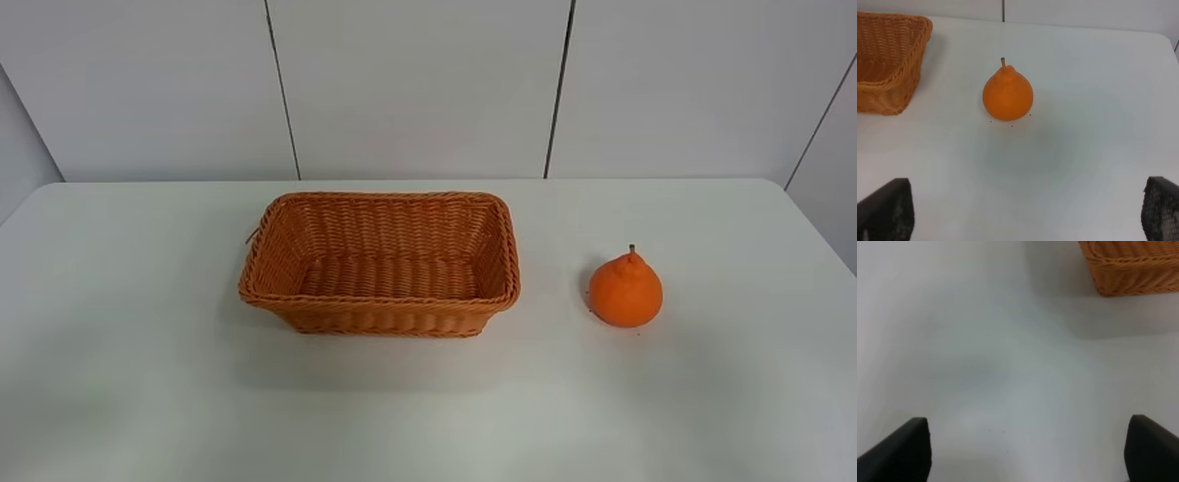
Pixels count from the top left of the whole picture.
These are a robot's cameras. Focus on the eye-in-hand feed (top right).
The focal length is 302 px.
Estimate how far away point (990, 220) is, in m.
0.382
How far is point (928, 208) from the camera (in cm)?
39.6
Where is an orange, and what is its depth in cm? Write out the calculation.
Location: (1007, 96)
Endpoints: (990, 115), (1024, 77)
Size in pixels = sqrt((1024 - 990)^2 + (115 - 77)^2) = 51 px
True size ≈ 8.2 cm
Distance from the camera = focal length * true size / size in pixels = 302 * 8.2 / 51 = 48.6 cm
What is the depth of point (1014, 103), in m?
0.463
